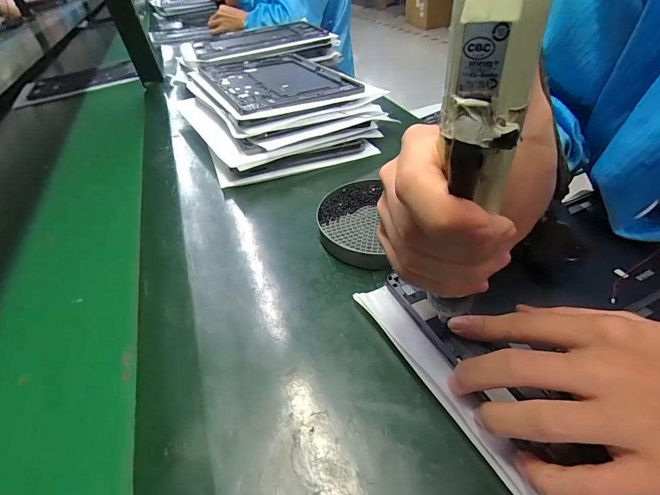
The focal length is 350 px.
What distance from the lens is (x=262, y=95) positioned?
0.455 metres

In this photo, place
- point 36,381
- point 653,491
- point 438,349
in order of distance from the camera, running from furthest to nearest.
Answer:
point 36,381 → point 438,349 → point 653,491

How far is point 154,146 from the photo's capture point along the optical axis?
0.476 metres

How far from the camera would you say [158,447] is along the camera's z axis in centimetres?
19.6

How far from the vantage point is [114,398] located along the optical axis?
0.647 meters

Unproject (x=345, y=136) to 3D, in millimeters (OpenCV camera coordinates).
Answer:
(19, -138, 435)

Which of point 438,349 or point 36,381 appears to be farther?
point 36,381

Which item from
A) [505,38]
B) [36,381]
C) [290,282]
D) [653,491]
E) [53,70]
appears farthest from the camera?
[53,70]

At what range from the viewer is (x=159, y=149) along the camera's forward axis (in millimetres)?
475

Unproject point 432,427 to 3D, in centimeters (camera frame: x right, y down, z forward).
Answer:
(5.8, 10.2, 19.7)

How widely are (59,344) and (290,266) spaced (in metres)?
0.588

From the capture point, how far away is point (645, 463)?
14.9 centimetres

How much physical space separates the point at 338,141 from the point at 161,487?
37.3 centimetres

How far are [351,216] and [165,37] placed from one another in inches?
42.79

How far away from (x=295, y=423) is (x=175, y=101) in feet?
2.195

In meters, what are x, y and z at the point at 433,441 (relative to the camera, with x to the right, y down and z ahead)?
(0.057, 0.107, 0.192)

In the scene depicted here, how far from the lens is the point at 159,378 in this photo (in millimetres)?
226

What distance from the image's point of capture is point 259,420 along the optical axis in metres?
0.206

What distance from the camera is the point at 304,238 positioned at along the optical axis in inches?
13.09

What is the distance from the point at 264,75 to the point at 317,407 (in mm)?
488

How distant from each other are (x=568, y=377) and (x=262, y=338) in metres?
0.182

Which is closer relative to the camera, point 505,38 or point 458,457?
point 505,38

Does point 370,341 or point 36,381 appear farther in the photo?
point 36,381
